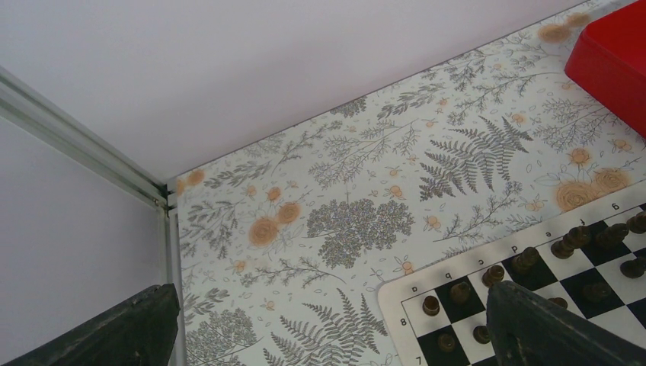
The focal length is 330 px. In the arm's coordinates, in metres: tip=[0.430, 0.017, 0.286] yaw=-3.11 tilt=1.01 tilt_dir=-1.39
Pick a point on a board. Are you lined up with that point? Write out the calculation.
Board: at (557, 278)
Spot straight below the gripper: (399, 361)
Gap right in the image ~ 0.161 m
Gap up in the image ~ 0.067 m
Image right, in the arm's axes = (cos(yaw), sin(yaw)) = (cos(-3.11), sin(-3.11)) = (-1.000, -0.032)
Image up, in the arm's axes = (-sin(yaw), cos(yaw)) = (0.032, -1.000)
Move = gap right * image right + gap up * image up = 0.161 * (-1.000, -0.032) + 0.067 * (0.032, -1.000) = (-0.159, -0.072) m
Goal = tip + move = (0.430, 0.017) + (-0.159, -0.072) = (0.271, -0.055) m
Distance to move = sqrt((-0.159)**2 + (-0.072)**2) = 0.175 m
Lined up (within 0.02 m)? 0.175 >= 0.02, so no
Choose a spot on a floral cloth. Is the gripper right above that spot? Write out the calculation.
Floral cloth: at (476, 149)
Spot straight below the gripper: (399, 361)
Gap right in the image ~ 0.123 m
Gap up in the image ~ 0.230 m
Image right, in the arm's axes = (cos(yaw), sin(yaw)) = (cos(-3.11), sin(-3.11)) = (-1.000, -0.032)
Image up, in the arm's axes = (-sin(yaw), cos(yaw)) = (0.032, -1.000)
Move = gap right * image right + gap up * image up = 0.123 * (-1.000, -0.032) + 0.230 * (0.032, -1.000) = (-0.116, -0.234) m
Goal = tip + move = (0.430, 0.017) + (-0.116, -0.234) = (0.314, -0.217) m
Distance to move = sqrt((-0.116)**2 + (-0.234)**2) = 0.261 m
Lined up (within 0.02 m)? 0.261 >= 0.02, so no
